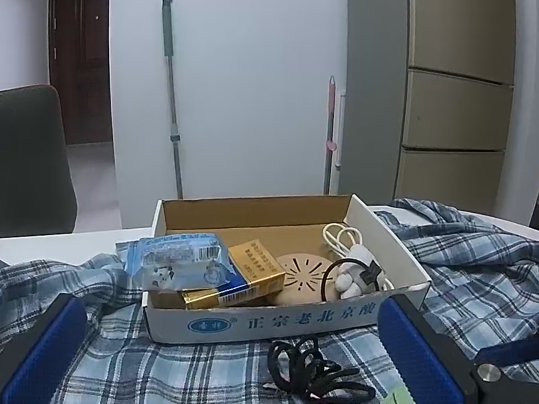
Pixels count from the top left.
Operator: Check whether the blue packet near <173, 261> measures more than 2 centimeters from side to side. (yes/no)
Robot: yes
Operator: What's the physical length of the blue packet near <173, 261>? I need it in centimetres.
Robot: about 7.9 centimeters
Operator: closest to cam between the cardboard box near <288, 224> and the fridge near <428, 90>?
Robot: the cardboard box
Operator: distance camera the blue packet near <173, 261>
I need it in centimetres.
Robot: about 25.8 centimeters
